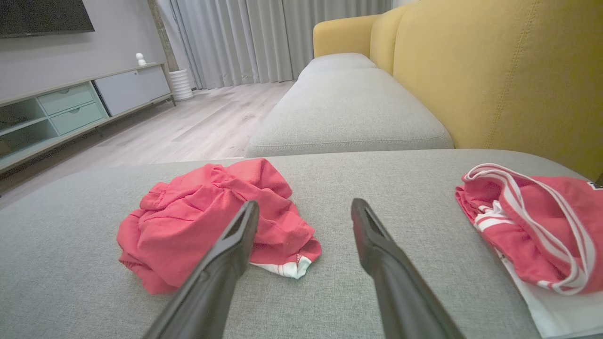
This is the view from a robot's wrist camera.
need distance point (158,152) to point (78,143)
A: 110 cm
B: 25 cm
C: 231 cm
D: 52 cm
A: 110 cm
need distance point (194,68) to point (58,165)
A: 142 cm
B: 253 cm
B: 253 cm
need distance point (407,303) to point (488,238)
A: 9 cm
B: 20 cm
B: 20 cm
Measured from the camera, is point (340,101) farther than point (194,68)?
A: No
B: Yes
A: No
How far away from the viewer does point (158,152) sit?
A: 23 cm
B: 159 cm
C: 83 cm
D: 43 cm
B: 159 cm
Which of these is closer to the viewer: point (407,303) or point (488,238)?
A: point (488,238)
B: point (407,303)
B: point (407,303)
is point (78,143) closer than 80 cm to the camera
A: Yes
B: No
B: No
